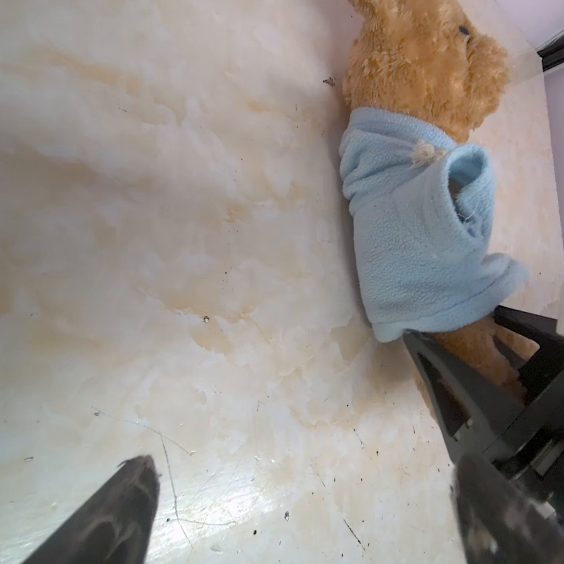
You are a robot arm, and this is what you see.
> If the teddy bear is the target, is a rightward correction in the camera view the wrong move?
No
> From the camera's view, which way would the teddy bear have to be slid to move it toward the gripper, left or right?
Left
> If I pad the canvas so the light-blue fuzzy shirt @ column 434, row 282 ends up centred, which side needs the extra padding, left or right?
Right
